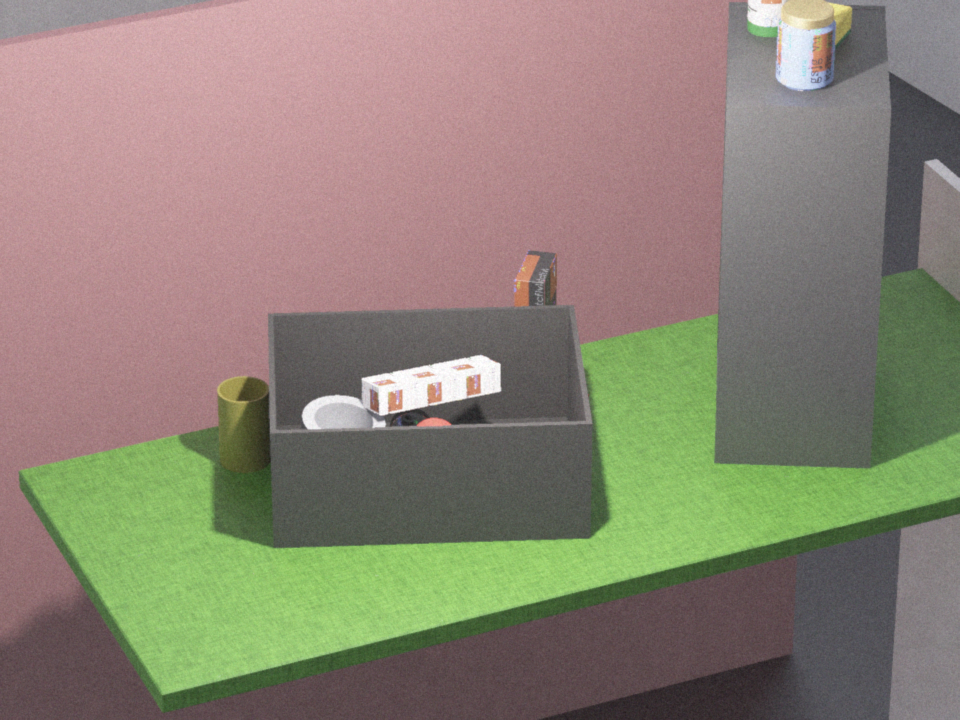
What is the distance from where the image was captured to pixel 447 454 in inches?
192.46

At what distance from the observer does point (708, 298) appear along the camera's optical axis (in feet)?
19.358

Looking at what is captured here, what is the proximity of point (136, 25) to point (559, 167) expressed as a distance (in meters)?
0.720

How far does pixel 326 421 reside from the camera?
5.017 metres

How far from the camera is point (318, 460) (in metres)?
4.882

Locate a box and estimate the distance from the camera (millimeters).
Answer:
(430, 385), 4999 millimeters

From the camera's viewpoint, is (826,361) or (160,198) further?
(160,198)

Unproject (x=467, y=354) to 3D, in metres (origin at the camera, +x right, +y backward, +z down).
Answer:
(-0.016, -5.157, -0.007)

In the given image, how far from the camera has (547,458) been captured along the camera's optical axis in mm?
4900

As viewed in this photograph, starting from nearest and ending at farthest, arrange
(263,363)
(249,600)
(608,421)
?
(249,600)
(608,421)
(263,363)

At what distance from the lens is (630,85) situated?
565.8 centimetres

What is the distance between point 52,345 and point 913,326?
119.5 cm

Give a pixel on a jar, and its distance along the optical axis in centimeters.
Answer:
(806,45), 484.7 centimeters

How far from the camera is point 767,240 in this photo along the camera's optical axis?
4.947 metres

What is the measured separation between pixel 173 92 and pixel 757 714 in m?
1.497

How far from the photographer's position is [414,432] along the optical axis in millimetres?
4870

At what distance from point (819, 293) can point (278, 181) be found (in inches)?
35.06

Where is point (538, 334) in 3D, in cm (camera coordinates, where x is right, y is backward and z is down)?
(7.7, -514.7, -3.3)

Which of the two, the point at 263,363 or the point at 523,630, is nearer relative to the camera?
the point at 263,363
